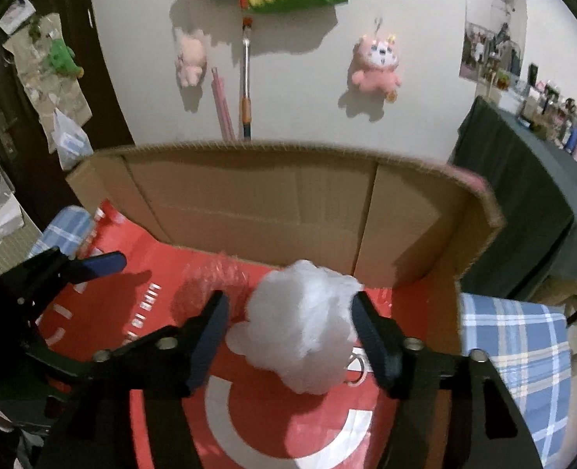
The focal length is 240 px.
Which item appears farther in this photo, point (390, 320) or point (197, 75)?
point (197, 75)

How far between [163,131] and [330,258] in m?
1.384

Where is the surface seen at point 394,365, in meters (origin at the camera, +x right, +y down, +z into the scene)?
(0.035, 0.044, 0.066)

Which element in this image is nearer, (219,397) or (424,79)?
(219,397)

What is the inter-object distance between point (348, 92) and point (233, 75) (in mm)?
490

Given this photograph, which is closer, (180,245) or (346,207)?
(346,207)

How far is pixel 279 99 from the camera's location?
91.0cm

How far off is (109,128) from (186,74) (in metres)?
0.701

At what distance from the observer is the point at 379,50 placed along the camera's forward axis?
583 millimetres

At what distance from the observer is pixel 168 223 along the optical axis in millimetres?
237

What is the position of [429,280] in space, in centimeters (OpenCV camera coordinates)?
(12.0, 3.9, 17.8)

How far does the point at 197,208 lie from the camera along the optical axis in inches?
7.98

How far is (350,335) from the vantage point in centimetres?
14.1

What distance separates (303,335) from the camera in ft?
0.459

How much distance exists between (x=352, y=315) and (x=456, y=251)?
93mm

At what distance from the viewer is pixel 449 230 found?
0.141 meters

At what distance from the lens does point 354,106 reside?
0.853 m
